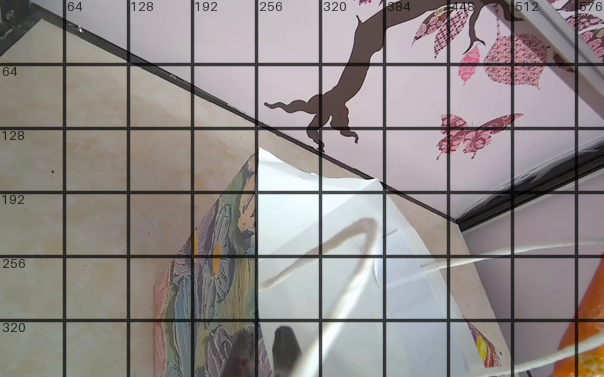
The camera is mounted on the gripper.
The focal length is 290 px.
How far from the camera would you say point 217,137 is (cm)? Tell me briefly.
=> Around 52.8 cm.
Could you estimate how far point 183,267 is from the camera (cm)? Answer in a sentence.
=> Point 183,267 sits about 25.0 cm away.
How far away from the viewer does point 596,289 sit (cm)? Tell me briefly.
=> Somewhere near 26.7 cm.
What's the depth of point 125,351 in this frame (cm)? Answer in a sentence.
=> That's 29.6 cm.
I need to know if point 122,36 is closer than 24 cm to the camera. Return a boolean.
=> False
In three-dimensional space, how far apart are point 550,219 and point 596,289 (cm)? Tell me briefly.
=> Around 70.1 cm.
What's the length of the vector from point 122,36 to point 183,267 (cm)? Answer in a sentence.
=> I'd say 46.2 cm.
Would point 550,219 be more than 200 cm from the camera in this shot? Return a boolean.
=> False
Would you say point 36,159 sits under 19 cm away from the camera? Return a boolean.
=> False
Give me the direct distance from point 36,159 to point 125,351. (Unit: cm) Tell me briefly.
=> Around 24.5 cm, point to point.
